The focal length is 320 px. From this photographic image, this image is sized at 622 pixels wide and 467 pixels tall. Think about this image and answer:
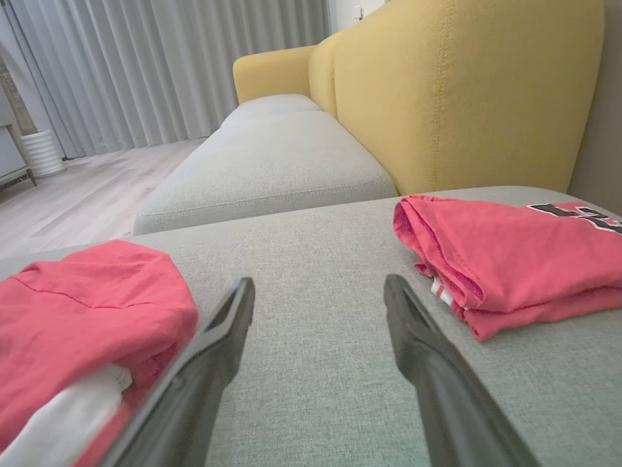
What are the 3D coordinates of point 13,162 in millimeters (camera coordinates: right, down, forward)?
(-2285, -546, 2477)

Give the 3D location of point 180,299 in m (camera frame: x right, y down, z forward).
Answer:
(-0.085, 0.043, 0.209)

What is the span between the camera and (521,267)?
228mm

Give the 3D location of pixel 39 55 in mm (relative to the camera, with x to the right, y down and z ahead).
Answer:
(-2613, -1712, 3154)

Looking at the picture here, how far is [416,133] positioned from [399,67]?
144 mm

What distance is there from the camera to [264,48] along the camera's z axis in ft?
11.128

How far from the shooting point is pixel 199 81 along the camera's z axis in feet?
11.287

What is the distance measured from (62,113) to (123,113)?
1.987 ft

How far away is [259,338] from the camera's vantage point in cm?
22.4

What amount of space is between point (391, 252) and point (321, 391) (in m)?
0.160

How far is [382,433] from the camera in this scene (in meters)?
0.161

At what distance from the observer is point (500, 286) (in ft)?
0.695

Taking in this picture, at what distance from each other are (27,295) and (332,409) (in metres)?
0.202

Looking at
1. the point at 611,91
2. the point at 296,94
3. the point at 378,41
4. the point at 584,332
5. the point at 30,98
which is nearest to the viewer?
the point at 584,332

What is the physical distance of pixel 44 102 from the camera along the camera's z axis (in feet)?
10.837

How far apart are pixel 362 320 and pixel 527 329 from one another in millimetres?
110

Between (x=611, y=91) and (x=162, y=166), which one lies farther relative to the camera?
(x=162, y=166)

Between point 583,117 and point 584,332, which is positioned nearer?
point 584,332

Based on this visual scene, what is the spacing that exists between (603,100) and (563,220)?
45.3 centimetres

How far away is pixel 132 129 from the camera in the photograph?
139.65 inches

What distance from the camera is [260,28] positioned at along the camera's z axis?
10.904 ft

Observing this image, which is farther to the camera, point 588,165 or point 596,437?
point 588,165

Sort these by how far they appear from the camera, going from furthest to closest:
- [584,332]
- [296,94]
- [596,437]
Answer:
[296,94] → [584,332] → [596,437]
